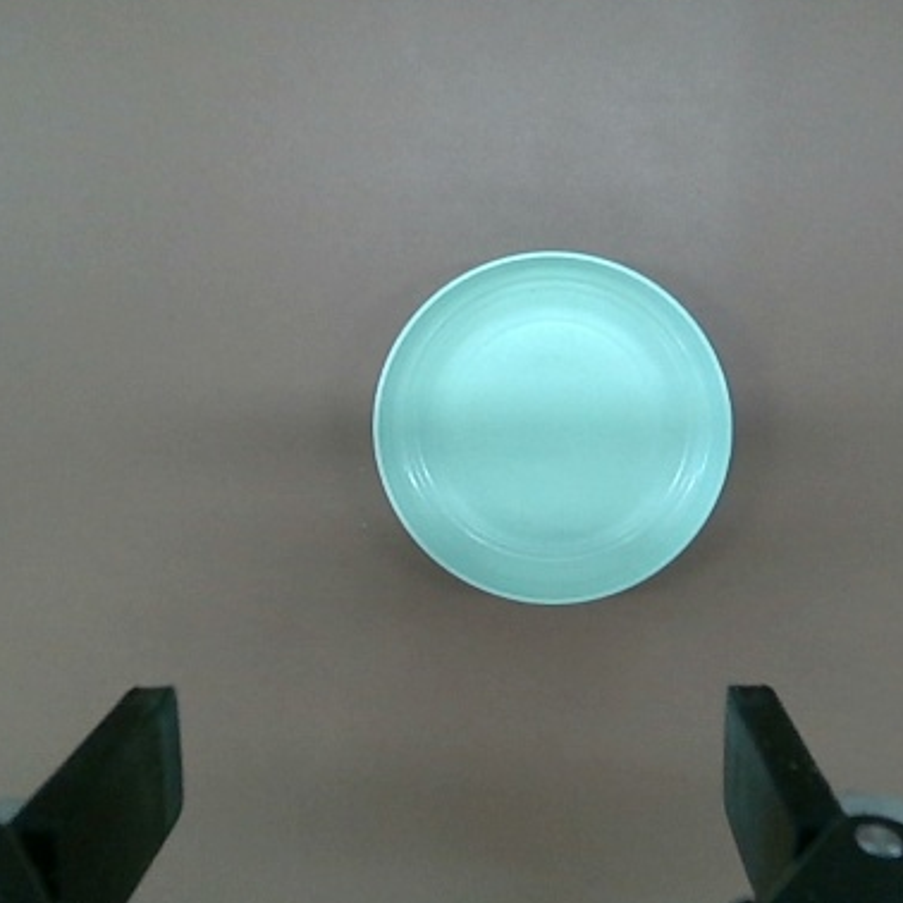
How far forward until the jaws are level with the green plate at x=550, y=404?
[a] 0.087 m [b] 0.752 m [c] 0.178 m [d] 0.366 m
d

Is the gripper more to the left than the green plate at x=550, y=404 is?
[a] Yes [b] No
a

